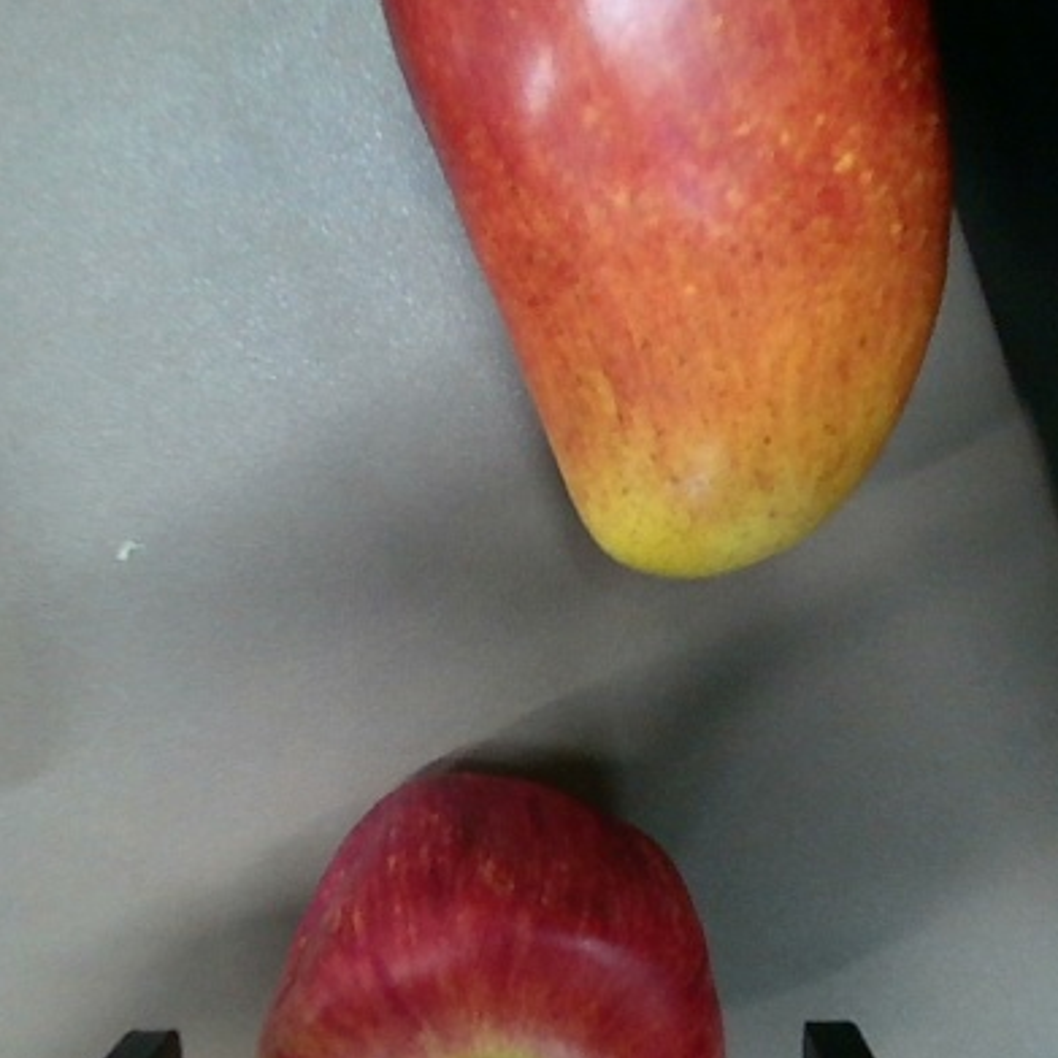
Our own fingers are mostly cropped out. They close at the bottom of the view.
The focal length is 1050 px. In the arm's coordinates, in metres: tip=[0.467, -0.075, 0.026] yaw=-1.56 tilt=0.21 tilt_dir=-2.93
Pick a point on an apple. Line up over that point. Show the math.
Apple: pixel (493, 1045)
Going straight down, the gripper lands at: (500, 1049)
Offset right in the picture ≈ 0.000 m
Offset up in the picture ≈ 0.019 m
Picture right, in the arm's axes = (cos(yaw), sin(yaw)) = (cos(-1.56), sin(-1.56)) = (0.011, -1.000)
Picture up, in the arm's axes = (-sin(yaw), cos(yaw)) = (1.000, 0.011)
Move = offset right × picture right + offset up × picture up = 0.000 × (0.011, -1.000) + 0.019 × (1.000, 0.011) = (0.019, 0.000) m
Target = tip + move = (0.467, -0.075) + (0.019, 0.000) = (0.486, -0.075) m
Distance to move = √(0.019² + 0.000²) = 0.019 m
Lined up to begin with (within 0.02 m)? 0.019 < 0.02, so yes
